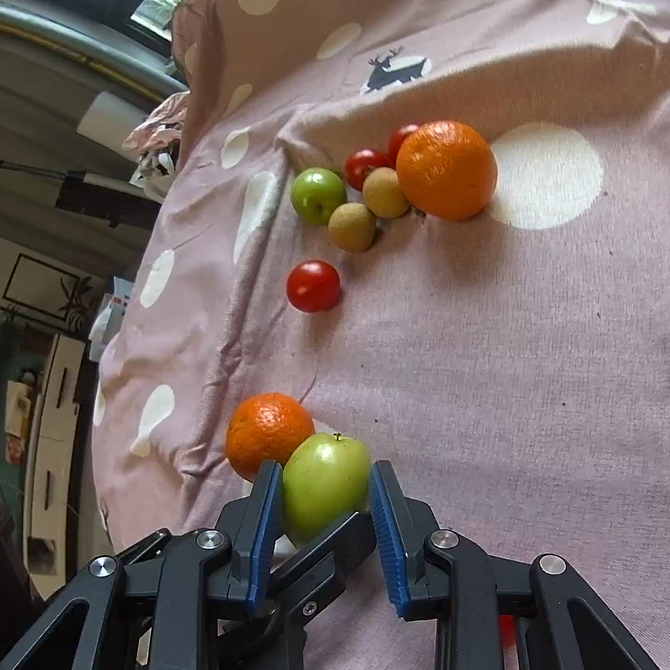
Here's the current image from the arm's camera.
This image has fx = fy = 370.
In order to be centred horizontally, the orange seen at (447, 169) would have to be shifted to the left.
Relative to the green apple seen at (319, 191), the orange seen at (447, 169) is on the right in the image.
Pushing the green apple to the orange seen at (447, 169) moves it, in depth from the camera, closer
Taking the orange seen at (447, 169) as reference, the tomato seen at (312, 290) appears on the left side in the photo.
